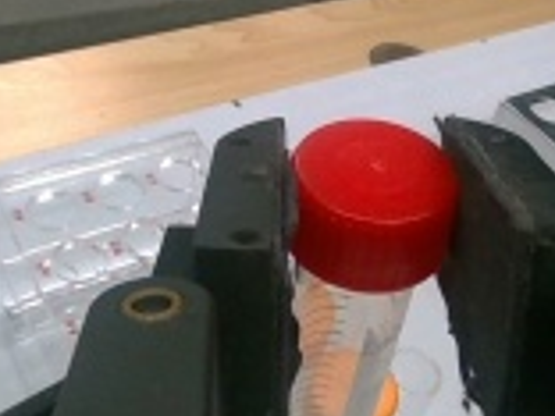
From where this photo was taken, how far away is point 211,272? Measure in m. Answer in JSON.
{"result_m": 0.076}
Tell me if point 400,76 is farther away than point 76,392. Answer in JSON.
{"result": true}
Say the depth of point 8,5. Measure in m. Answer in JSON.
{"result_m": 1.649}
